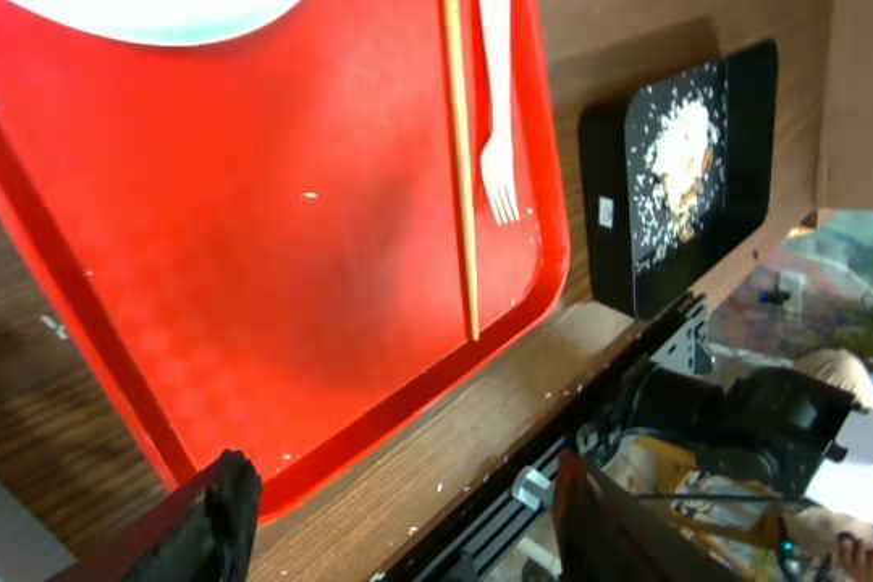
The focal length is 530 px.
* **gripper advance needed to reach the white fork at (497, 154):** 0.268 meters
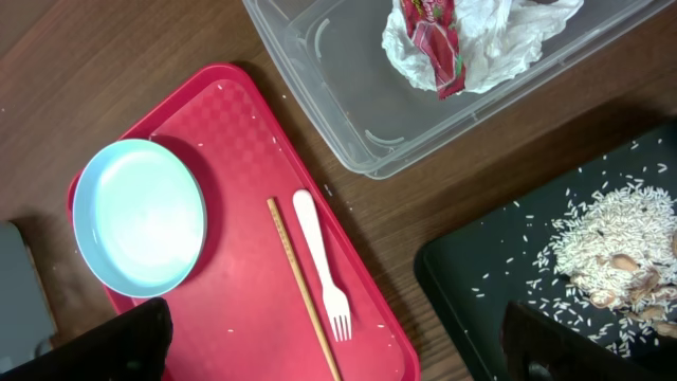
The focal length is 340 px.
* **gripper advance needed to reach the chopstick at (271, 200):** 0.261 meters
